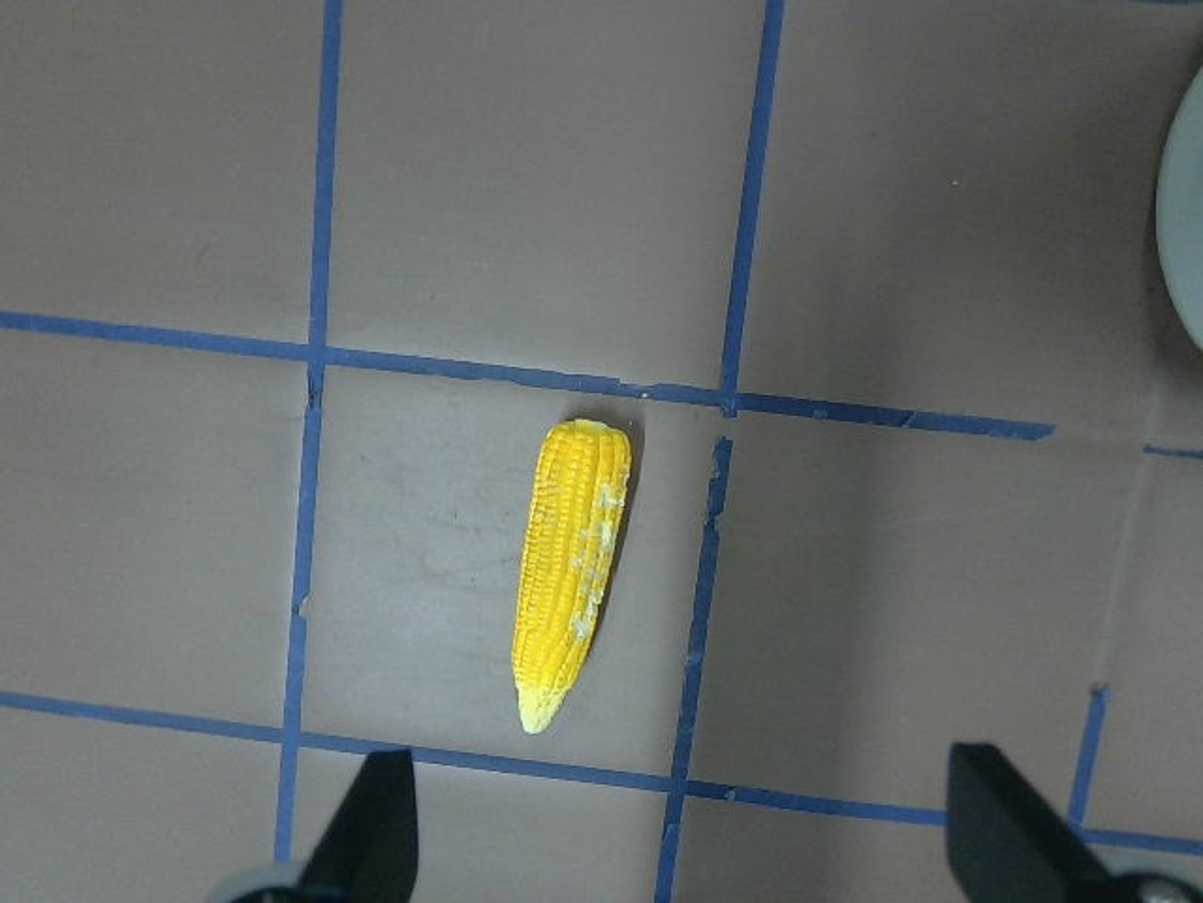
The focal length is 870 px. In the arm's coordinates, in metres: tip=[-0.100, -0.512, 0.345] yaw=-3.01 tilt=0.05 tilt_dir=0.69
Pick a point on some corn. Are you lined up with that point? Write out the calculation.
Corn: at (578, 497)
Spot straight below the gripper: (654, 473)
Offset right in the picture ≈ -0.041 m
Offset up in the picture ≈ -0.006 m
Picture right, in the arm's axes = (cos(yaw), sin(yaw)) = (cos(-3.01), sin(-3.01)) = (-0.991, -0.131)
Picture up, in the arm's axes = (-sin(yaw), cos(yaw)) = (0.131, -0.991)
Move = offset right × picture right + offset up × picture up = -0.041 × (-0.991, -0.131) + (-0.006) × (0.131, -0.991) = (0.040, 0.011) m
Goal = tip + move = (-0.100, -0.512) + (0.040, 0.011) = (-0.060, -0.501) m
Distance to move = √(0.040² + 0.011²) = 0.041 m
Lined up (within 0.02 m)? 0.041 ≥ 0.02, so no
